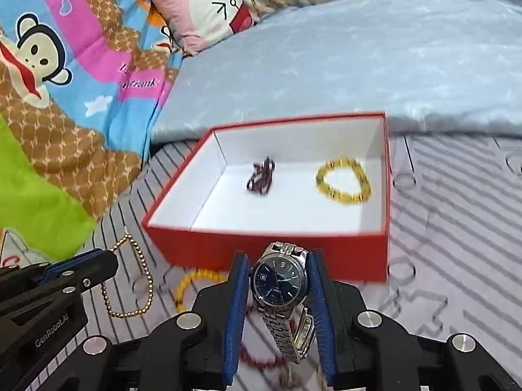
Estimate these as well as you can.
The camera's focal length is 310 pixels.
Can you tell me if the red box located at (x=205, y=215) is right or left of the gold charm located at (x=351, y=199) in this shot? left
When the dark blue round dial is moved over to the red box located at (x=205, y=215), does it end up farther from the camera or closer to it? farther
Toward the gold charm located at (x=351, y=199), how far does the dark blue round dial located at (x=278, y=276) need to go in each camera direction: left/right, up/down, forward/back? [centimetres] right 7.8 centimeters / up 1.9 centimeters / forward 21.5 centimeters
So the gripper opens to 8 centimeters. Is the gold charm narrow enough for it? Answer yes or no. yes
